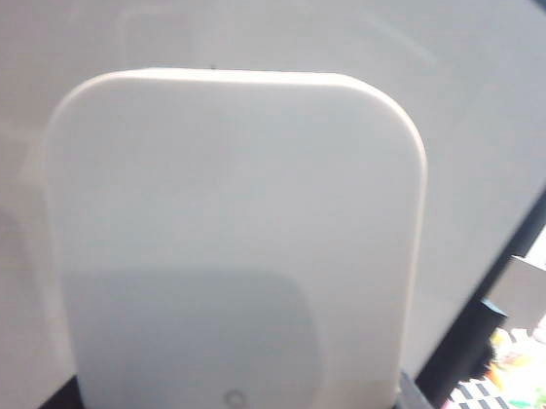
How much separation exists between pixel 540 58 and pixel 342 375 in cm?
31.7

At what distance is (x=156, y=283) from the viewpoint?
0.251ft

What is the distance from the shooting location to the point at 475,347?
376 millimetres

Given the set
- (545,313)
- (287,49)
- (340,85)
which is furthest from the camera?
(545,313)

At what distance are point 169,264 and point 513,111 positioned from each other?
0.32m

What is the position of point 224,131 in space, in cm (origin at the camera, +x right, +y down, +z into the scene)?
(-0.8, -1.1, 6.9)

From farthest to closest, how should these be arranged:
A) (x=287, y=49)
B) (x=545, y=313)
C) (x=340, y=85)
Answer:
(x=545, y=313)
(x=287, y=49)
(x=340, y=85)

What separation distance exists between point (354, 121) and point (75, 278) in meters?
0.05

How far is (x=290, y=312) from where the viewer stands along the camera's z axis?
7.9cm

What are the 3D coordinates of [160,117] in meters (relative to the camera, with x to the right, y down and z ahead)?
(-0.017, -0.013, 0.068)

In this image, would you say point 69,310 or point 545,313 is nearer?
point 69,310

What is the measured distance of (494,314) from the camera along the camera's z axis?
370 millimetres

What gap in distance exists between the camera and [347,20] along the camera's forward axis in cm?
25.6

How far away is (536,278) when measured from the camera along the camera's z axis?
144.4cm

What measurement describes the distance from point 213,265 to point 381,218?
0.096 ft

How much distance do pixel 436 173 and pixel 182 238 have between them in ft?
0.92

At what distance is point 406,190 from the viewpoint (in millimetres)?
72

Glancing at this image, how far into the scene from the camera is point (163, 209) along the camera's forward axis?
7.2 centimetres

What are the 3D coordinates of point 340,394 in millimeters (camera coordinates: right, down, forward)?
(13, 36, 85)

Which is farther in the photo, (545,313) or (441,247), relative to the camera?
(545,313)

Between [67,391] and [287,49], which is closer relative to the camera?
[67,391]

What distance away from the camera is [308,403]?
86 mm

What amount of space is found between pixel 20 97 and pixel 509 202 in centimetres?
34.1
